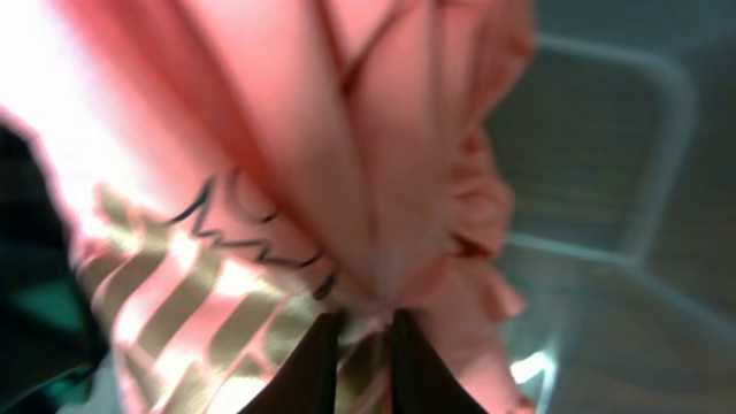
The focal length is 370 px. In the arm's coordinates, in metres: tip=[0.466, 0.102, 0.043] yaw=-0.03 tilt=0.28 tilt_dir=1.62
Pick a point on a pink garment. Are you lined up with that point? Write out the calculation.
Pink garment: at (259, 86)
Spot straight below the gripper: (367, 276)
Offset right in the image ≈ -0.034 m
Offset up in the image ≈ 0.068 m
Image right, in the arm's axes = (cos(yaw), sin(yaw)) = (cos(-0.03), sin(-0.03)) = (1.000, -0.030)
Image up, in the arm's axes = (-sin(yaw), cos(yaw)) = (0.030, 1.000)
Move = offset right · image right + offset up · image up = -0.034 · (1.000, -0.030) + 0.068 · (0.030, 1.000) = (-0.032, 0.069) m
Goal = tip + move = (0.466, 0.102) + (-0.032, 0.069) = (0.434, 0.171) m
Distance to move = √((-0.032)² + 0.069²) = 0.076 m
Lined up (within 0.02 m)? 0.076 ≥ 0.02, so no
